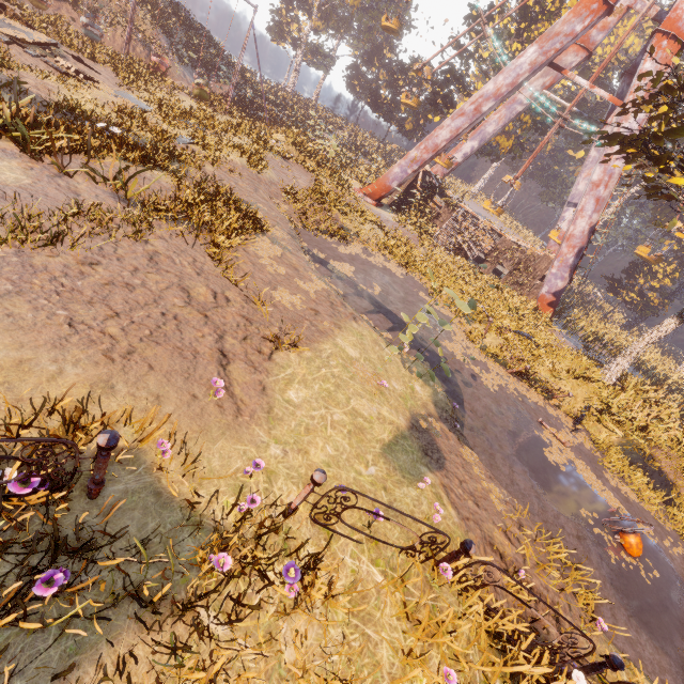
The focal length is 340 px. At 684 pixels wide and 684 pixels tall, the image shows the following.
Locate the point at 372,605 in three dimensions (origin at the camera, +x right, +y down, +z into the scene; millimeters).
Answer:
(322, 2786, 3617)

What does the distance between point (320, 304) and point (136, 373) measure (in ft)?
16.3

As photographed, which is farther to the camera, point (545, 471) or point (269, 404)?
point (545, 471)

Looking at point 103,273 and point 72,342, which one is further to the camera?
point 103,273

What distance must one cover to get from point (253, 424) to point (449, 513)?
353 cm

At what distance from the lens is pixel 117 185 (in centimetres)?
771

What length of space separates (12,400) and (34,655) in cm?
233

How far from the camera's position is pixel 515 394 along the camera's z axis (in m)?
12.4

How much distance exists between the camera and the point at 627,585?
7340 mm

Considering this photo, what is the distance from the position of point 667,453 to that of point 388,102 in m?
45.2

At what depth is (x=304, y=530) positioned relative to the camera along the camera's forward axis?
4031 millimetres

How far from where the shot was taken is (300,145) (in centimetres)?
2388

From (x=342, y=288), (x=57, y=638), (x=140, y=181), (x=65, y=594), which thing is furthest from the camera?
(x=342, y=288)

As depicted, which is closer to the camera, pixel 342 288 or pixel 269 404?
pixel 269 404

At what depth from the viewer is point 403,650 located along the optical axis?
10.6 ft

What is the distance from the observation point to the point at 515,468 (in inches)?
337

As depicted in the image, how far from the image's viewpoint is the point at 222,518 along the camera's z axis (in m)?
3.49

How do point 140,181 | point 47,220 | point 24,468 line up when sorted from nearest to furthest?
point 24,468 → point 47,220 → point 140,181

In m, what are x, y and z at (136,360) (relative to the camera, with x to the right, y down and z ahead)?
(-2.82, 0.26, 4.69)

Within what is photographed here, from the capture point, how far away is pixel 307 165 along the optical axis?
856 inches

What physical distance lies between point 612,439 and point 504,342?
5.64 metres

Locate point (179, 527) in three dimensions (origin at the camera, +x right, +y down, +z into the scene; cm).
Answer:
(-165, 188, 346)

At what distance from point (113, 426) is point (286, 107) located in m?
50.9
